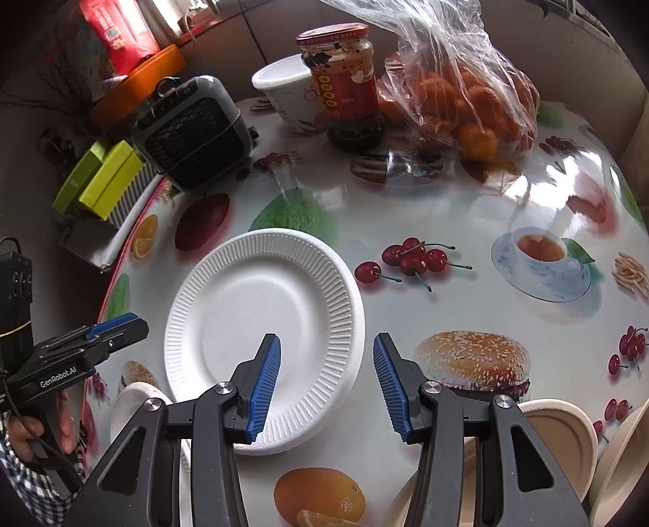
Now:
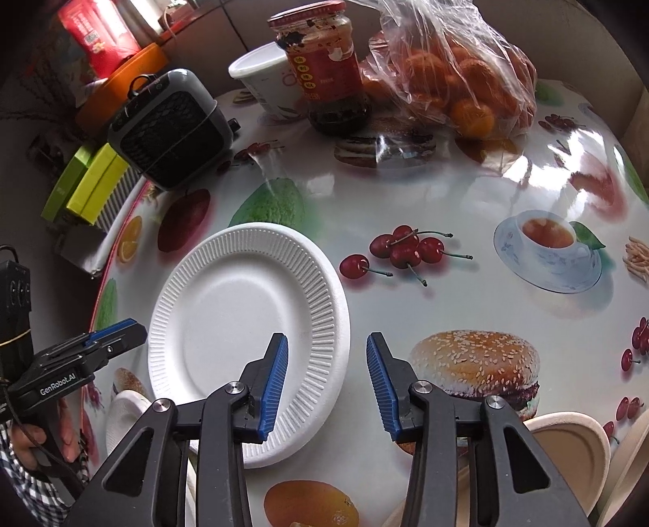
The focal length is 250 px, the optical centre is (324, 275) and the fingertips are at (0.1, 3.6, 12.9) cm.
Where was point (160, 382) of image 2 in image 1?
[175, 374]
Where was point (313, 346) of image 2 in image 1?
[331, 340]
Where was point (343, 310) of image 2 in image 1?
[359, 309]
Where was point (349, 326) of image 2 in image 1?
[364, 323]
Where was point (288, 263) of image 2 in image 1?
[309, 267]
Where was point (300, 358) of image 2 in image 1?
[318, 352]
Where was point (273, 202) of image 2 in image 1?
[293, 210]
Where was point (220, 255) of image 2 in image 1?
[242, 256]
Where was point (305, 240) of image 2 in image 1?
[324, 246]
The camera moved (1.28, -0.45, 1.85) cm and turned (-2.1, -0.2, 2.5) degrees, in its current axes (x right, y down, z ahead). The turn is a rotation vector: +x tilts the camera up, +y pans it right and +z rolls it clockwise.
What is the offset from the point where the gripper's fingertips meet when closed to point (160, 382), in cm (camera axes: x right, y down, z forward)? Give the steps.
In image 1: (175, 374)
Lens distortion: too large to triangulate
Estimated depth: about 15.7 cm
Right of the camera: about -13.3 cm
Down from the camera: about 8.7 cm
From the fingertips = (right, down, depth) - fingertips = (-13.3, 8.7, 15.7) - (0.1, 3.6, 12.9) = (-13.4, 5.1, 2.8) cm
Between the fingers? no
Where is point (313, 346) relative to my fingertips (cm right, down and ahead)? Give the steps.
In image 1: (331, 340)
Lens distortion: small
With the camera's turn undone = (331, 340) rotated by (2.1, 0.2, -2.5) degrees = (334, 330)
Disparity in x = 334 - 313 = 21 px
Pixels from centre = 334 - 324 = 10 px
Depth = (focal length * move right - pixels from centre * move ahead) / disparity = (250 * 1.28 - 10 * 1.85) / 21 = (320 - 18.5) / 21 = 301.5 / 21 = 14.4 cm
Right of the camera = (x - centre x) * depth / focal length = (313 - 324) * 14.4 / 250 = -0.6 cm
Down from the camera = (y - centre y) * depth / focal length = (346 - 275) * 14.4 / 250 = 4.1 cm
From the fingertips = (right, down, depth) - fingertips = (-0.6, 4.1, 14.4) - (0.1, 3.6, 12.9) = (-0.7, 0.5, 1.5) cm
Between the fingers? maybe
